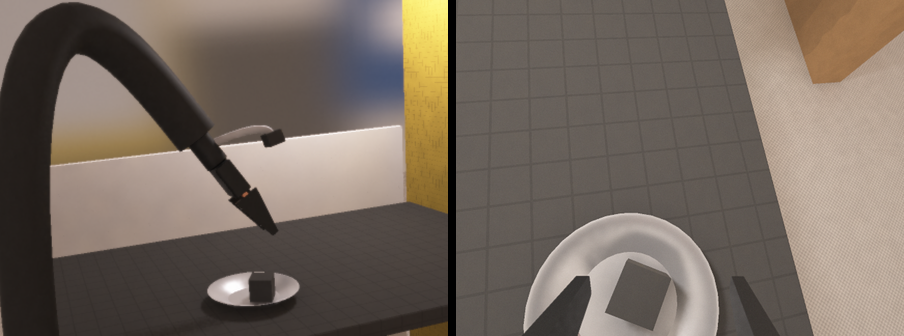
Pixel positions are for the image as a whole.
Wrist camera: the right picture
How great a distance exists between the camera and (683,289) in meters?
0.245

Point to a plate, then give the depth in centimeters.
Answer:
[605,265], 24.4 centimeters

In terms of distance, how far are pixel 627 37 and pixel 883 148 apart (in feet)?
5.152

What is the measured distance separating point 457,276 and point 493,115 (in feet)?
0.518

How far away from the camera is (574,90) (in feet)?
0.964

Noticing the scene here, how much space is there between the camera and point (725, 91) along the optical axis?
0.323 m

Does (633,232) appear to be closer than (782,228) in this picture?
Yes

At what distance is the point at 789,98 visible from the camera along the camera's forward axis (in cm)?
138.6

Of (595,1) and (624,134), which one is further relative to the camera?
(595,1)

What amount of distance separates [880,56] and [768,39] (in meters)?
0.725

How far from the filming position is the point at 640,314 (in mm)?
202

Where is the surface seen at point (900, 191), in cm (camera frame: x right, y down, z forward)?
(113.2, 12.1, 132.4)

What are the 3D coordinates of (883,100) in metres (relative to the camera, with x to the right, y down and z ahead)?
(1.167, -0.388, 1.478)

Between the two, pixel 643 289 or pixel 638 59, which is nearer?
pixel 643 289

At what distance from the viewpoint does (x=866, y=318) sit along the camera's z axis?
111.8cm

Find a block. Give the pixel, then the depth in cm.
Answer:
(639, 295), 20.5 cm

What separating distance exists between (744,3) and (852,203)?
1.275 m

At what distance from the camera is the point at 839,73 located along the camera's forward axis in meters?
1.374

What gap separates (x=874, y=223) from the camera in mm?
1251
